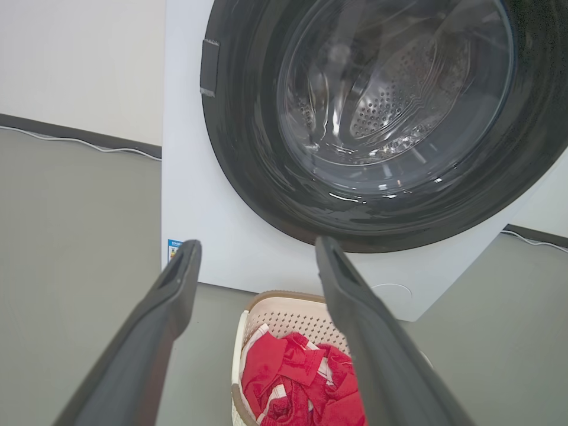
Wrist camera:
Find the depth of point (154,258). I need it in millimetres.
Approximately 752 millimetres.
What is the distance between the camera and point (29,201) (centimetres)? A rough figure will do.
Its depth is about 79 centimetres.
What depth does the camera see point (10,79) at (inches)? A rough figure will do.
Roughly 41 inches from the viewpoint.
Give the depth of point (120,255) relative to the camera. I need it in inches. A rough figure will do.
Looks like 29 inches.
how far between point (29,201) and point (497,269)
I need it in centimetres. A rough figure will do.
I get 163 centimetres.
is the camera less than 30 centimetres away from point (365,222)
no
